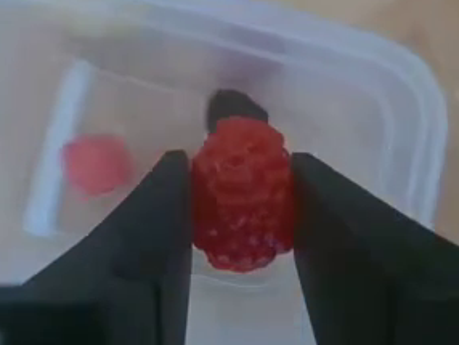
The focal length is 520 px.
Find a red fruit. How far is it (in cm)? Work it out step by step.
Position in the image: (243, 188)
Edges: (239, 117), (247, 271)
Size in pixels = √((247 − 239)² + (271 − 117)²) = 154 px
Real size ≈ 2.9 cm
Depth = focal length × real size / size in pixels = 520 × 2.9 / 154 = 9.8 cm
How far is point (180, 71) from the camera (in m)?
0.24
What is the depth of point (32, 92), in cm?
24.7
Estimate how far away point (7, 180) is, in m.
0.24
